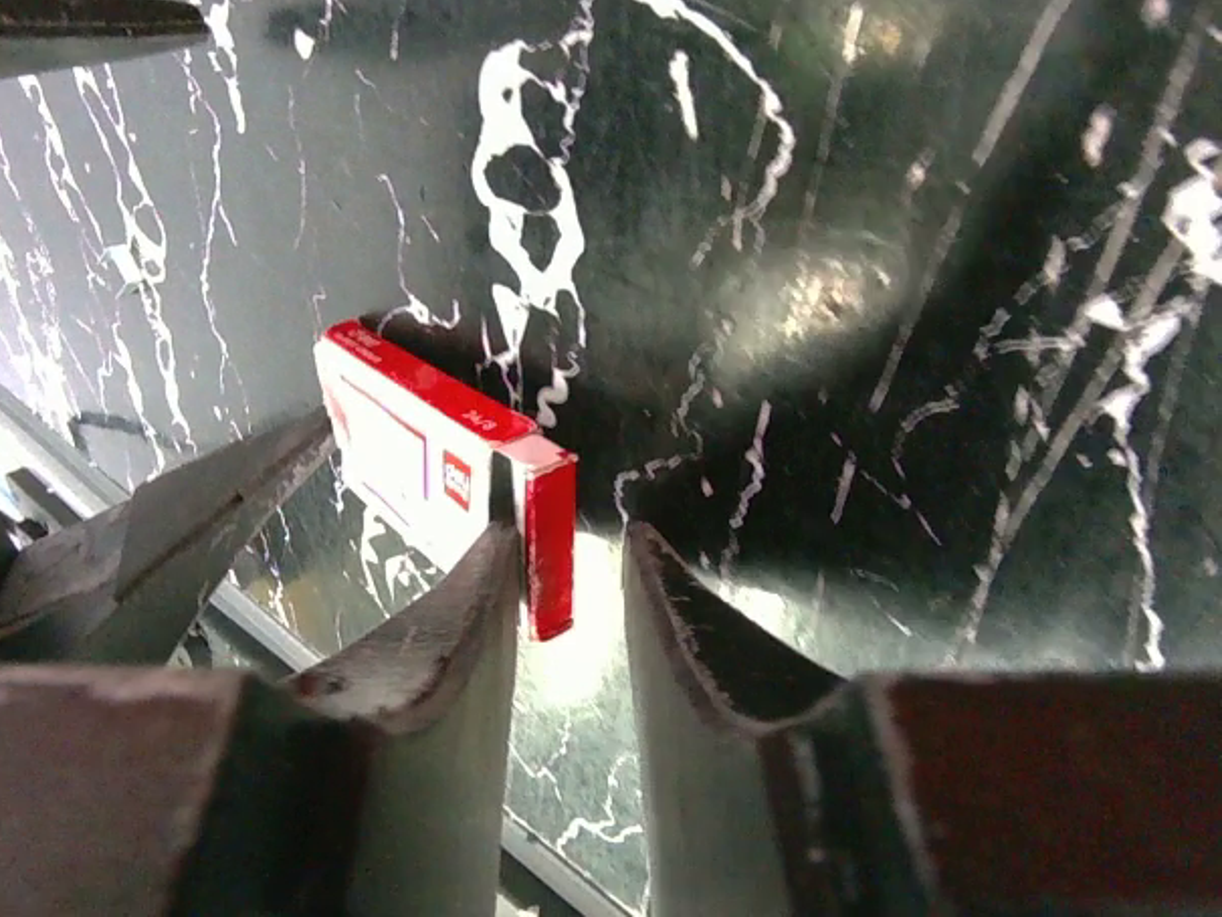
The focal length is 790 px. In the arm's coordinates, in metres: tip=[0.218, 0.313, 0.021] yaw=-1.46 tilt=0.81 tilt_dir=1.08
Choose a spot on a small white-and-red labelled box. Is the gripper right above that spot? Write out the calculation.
Small white-and-red labelled box: at (417, 433)
Going straight down, the gripper lands at: (574, 543)
Gap right in the image ≈ -0.038 m
Gap up in the image ≈ 0.014 m
Image right, in the arm's axes = (cos(yaw), sin(yaw)) = (cos(-1.46), sin(-1.46)) = (0.111, -0.994)
Image up, in the arm's axes = (-sin(yaw), cos(yaw)) = (0.994, 0.111)
Move = gap right * image right + gap up * image up = -0.038 * (0.111, -0.994) + 0.014 * (0.994, 0.111) = (0.010, 0.039) m
Target = tip + move = (0.218, 0.313) + (0.010, 0.039) = (0.228, 0.352) m
Distance to move = sqrt(0.010^2 + 0.039^2) = 0.040 m
Lined up (within 0.02 m)? 0.040 >= 0.02, so no
